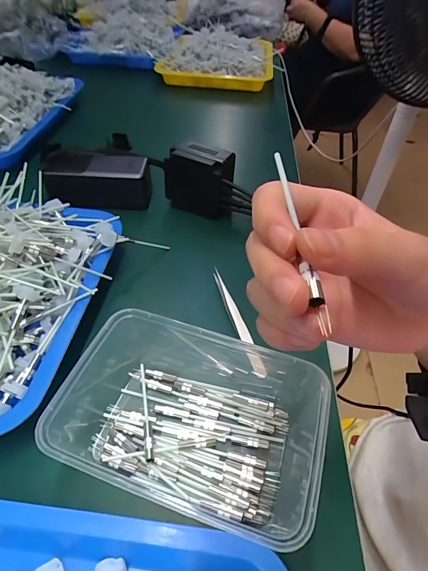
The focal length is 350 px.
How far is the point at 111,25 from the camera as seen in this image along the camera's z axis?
0.86 m

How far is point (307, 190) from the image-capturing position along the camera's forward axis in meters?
0.16

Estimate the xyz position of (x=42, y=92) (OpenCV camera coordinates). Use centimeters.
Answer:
(-30.5, -34.4, 62.6)

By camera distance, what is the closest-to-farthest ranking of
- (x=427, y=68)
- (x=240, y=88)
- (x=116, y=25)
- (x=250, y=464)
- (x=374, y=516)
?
(x=250, y=464)
(x=374, y=516)
(x=427, y=68)
(x=240, y=88)
(x=116, y=25)

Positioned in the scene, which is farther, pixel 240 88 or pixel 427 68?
pixel 240 88

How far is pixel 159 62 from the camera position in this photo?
770mm

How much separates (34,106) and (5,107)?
0.06 metres

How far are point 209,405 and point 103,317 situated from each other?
151 millimetres

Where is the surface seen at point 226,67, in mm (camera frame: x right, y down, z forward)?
(28, -477, 766)

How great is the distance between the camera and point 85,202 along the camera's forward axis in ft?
1.55

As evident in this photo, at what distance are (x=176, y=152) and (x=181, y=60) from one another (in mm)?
520

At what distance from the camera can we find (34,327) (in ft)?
1.01

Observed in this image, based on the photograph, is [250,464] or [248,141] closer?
[250,464]

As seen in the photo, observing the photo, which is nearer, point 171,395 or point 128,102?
point 171,395

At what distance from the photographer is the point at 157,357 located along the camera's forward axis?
0.32m

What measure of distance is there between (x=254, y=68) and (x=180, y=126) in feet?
0.70

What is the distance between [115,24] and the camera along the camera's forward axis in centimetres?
85.7

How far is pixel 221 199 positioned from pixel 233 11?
0.93 metres

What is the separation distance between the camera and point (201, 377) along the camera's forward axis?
298 millimetres

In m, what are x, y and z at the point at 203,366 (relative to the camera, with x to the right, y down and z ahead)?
(-0.009, 0.070, 0.306)

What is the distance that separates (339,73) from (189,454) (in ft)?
5.03

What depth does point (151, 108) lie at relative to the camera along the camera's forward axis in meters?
0.81

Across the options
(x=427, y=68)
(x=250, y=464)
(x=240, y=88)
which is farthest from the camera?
(x=240, y=88)
